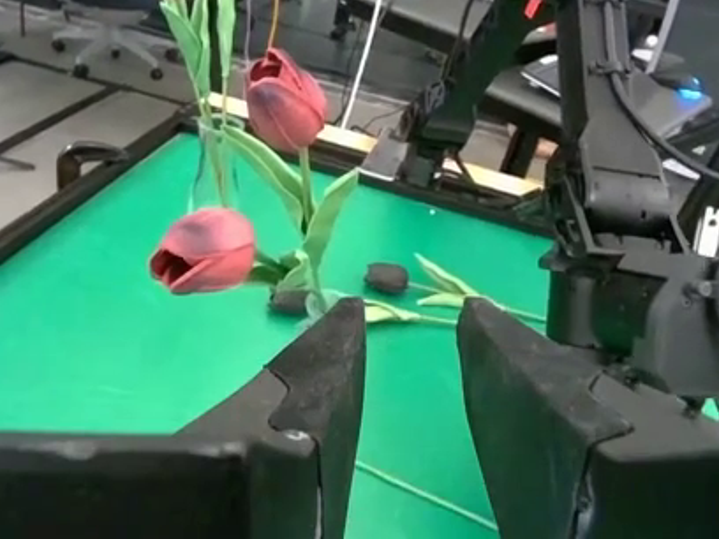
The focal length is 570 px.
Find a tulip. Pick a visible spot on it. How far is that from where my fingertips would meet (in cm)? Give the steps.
Where the fingertips would meet: at (396, 328), depth ≈ 11.0 cm
Tulip: at (203, 258), depth ≈ 20.8 cm
Forward = object depth − fingertip depth = 20.8 − 11.0 = 9.8 cm
Right of the fingertips ≈ -6.1 cm
Down from the fingertips ≈ -0.8 cm
Distance = √(forward² + right² + down²) = √(9.8² + (-6.1)² + (-0.8)²) = 11.6 cm
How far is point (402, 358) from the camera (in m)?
0.56
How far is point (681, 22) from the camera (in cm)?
202.2
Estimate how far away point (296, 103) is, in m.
0.24
